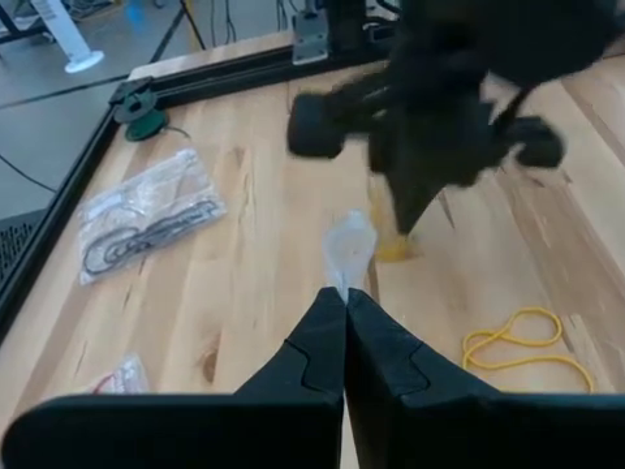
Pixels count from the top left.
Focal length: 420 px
The camera is separated from the surface at (232, 78) by 0.62 m.
The range from the camera to the surface at (26, 86) is 3.14 m.
The z-distance from the camera to the surface at (314, 193) is 0.43 m.
For the surface at (620, 364) versus the surface at (20, 43), the deeper object is the surface at (20, 43).
The estimated distance from the surface at (20, 43) to the surface at (26, 86) is 1.24 m.
